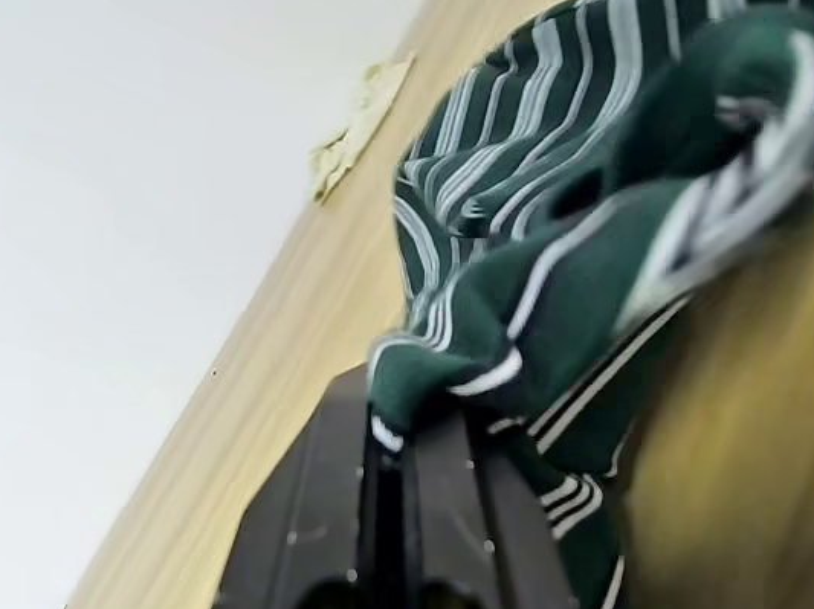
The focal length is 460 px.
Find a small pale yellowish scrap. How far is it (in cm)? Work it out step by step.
Location: (359, 121)
Endpoints: (312, 192), (399, 59)
Apparent span = √((399 − 312)² + (192 − 59)²) = 159 px
Physical span ≈ 19.9 cm
Depth = focal length × physical span ÷ apparent span = 460 × 19.9 ÷ 159 = 57.6 cm
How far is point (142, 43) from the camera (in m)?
0.574
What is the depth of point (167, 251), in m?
0.618
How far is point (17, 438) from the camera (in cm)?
57.0
